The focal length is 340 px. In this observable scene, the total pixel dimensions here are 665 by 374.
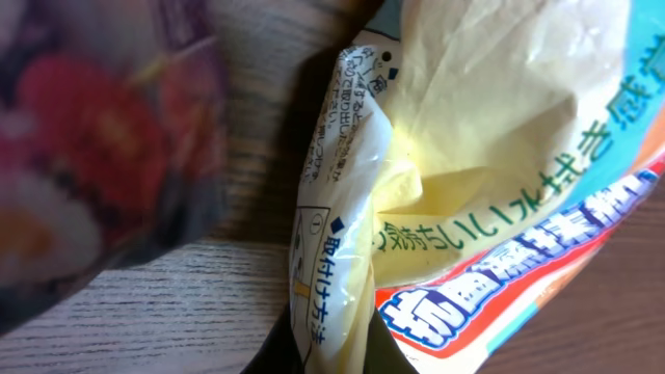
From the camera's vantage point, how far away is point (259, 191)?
0.346 ft

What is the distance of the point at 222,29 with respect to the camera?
8.6 cm

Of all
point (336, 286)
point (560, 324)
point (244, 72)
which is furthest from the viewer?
point (560, 324)

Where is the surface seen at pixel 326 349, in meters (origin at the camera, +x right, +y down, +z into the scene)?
(-0.001, 0.034, 0.069)

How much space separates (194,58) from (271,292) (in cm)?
8.0

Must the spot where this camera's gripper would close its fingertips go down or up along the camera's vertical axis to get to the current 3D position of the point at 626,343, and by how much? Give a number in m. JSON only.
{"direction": "down", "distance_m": 0.085}

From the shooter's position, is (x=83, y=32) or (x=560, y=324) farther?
(x=560, y=324)

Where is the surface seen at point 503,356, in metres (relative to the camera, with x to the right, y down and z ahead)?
(0.102, 0.100, 0.195)

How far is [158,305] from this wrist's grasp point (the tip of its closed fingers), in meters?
0.055

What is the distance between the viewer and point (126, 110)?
0.084 m

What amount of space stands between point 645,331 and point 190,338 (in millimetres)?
333

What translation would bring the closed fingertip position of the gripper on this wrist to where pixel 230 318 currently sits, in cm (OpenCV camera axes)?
(-3.4, 1.1, 2.2)

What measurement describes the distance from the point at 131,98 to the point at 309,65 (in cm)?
4.8

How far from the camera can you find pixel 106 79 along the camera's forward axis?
0.264 feet

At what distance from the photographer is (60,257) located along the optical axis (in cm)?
9.0

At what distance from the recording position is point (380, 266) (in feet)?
0.290

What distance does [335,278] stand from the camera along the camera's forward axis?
2.78 inches

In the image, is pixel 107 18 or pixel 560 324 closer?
pixel 107 18

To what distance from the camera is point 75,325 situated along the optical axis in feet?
0.321

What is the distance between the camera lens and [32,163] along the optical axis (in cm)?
8.0

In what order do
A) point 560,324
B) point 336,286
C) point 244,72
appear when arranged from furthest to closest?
point 560,324 → point 244,72 → point 336,286

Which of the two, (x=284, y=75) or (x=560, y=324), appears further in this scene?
(x=560, y=324)

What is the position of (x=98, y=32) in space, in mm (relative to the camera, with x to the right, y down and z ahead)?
(-53, -35, 77)

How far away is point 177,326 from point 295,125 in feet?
0.251

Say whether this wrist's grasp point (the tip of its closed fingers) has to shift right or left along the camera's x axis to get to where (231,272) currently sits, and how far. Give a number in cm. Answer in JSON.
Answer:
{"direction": "left", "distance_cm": 3.2}

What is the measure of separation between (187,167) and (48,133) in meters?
0.032

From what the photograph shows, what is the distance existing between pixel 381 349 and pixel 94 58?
0.295 feet
